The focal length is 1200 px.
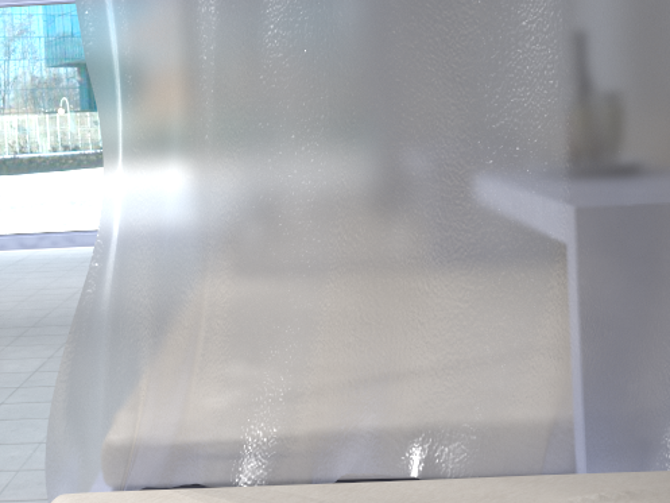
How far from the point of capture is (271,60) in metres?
1.77

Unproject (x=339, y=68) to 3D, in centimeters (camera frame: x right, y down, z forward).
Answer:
(1, -27, 175)

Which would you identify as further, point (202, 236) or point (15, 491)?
point (15, 491)

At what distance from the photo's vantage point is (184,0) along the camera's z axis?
177 cm

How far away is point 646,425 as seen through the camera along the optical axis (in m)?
1.87

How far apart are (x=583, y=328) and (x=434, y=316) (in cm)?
22

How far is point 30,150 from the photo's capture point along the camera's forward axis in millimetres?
10686

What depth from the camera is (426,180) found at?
1.81m

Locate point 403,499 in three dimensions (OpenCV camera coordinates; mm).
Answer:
(88, 323, 1598)

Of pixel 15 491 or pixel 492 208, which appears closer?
pixel 492 208

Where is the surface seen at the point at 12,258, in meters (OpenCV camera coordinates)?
(-2.33, 0.05, 8.54)

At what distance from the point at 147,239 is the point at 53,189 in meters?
9.27

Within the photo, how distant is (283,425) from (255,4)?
63 cm

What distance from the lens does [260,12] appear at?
5.79 ft

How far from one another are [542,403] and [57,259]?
6.90m

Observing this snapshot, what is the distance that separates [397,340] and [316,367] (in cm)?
14

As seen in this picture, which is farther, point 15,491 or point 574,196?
point 15,491

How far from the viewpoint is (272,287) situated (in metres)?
1.81

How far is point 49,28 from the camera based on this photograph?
10.6 meters

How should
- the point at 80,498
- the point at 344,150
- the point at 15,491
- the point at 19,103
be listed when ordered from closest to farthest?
1. the point at 80,498
2. the point at 344,150
3. the point at 15,491
4. the point at 19,103

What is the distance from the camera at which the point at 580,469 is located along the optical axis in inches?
73.3

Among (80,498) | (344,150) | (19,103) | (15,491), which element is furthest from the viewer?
(19,103)

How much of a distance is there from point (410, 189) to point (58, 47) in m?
9.33
